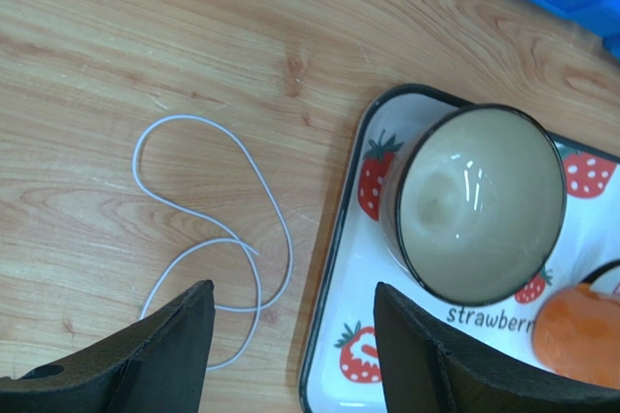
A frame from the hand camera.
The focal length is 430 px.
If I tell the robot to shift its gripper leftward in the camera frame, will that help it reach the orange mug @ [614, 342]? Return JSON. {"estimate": "no"}
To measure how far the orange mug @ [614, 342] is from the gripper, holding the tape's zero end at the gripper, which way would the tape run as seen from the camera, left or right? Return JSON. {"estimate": "right"}
